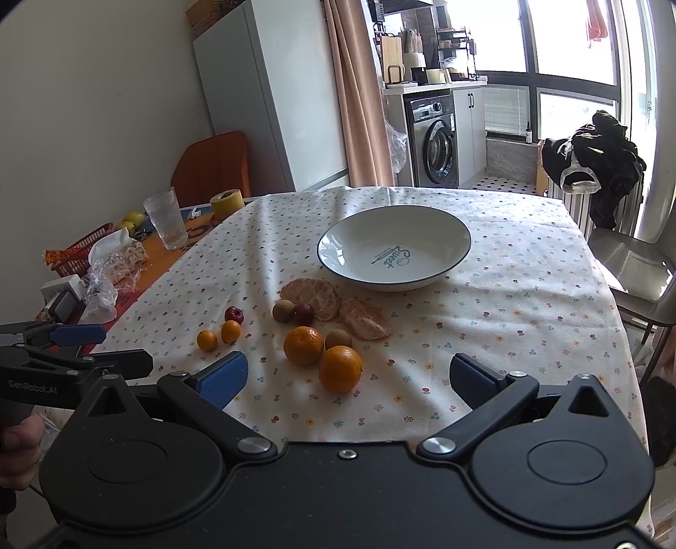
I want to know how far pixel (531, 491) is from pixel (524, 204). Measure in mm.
Going straight from pixel (531, 491) to pixel (524, 204) covers 602 mm.
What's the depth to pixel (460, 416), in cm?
Pixel (460, 416) appears at a camera distance of 23.4 cm.
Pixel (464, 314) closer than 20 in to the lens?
Yes
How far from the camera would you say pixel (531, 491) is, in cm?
The range from the camera to pixel (531, 491) is 3.8 cm.
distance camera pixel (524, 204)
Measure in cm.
The z-distance from the camera to pixel (524, 204) is 52.4 cm.
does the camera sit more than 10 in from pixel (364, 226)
Yes
